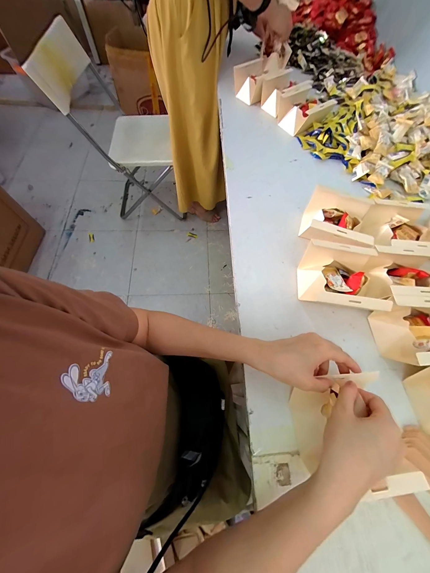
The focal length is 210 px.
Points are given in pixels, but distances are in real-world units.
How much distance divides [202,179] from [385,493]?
4.012 ft

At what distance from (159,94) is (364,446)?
2017mm

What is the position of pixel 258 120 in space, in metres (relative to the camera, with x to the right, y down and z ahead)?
(0.142, -0.539, 0.692)

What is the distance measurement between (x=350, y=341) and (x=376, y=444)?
215mm

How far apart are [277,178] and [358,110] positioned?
0.38 meters

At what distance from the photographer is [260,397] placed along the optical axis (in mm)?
351

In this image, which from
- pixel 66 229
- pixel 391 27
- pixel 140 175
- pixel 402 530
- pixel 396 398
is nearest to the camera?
pixel 402 530

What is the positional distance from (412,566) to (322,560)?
11.5 centimetres

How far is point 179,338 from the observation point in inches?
13.99

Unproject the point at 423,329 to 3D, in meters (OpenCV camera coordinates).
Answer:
(0.353, 0.073, 0.360)

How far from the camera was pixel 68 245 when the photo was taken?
1.24m

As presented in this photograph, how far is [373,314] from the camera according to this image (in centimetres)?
41.7

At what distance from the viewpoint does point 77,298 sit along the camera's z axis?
0.26 metres

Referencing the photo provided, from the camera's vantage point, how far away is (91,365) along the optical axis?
23.8 cm

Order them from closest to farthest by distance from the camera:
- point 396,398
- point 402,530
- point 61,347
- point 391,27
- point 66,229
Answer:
point 61,347 → point 402,530 → point 396,398 → point 391,27 → point 66,229

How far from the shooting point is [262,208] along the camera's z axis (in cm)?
53.2

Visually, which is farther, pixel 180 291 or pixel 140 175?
pixel 140 175

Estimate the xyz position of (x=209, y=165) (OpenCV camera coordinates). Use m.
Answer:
(-0.029, -0.604, 1.062)

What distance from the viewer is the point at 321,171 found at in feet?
1.98

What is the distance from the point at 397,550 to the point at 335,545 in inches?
3.23

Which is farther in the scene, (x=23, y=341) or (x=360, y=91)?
(x=360, y=91)

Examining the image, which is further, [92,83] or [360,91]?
[92,83]

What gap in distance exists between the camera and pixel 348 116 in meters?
0.66
